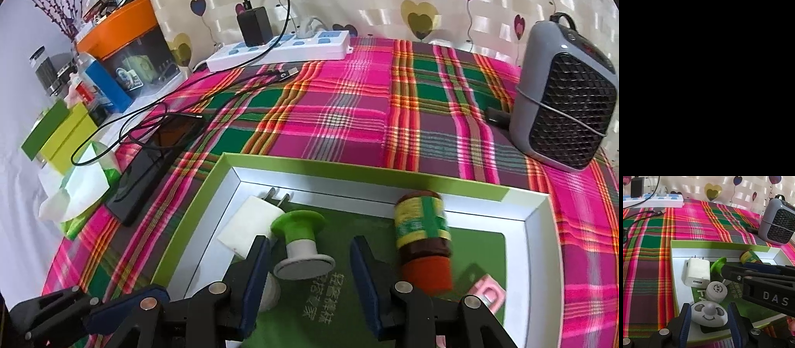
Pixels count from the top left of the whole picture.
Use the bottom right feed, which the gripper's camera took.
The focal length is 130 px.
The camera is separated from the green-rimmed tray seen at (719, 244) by 8 inches.
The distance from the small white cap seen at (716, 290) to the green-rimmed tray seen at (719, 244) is 3 inches.
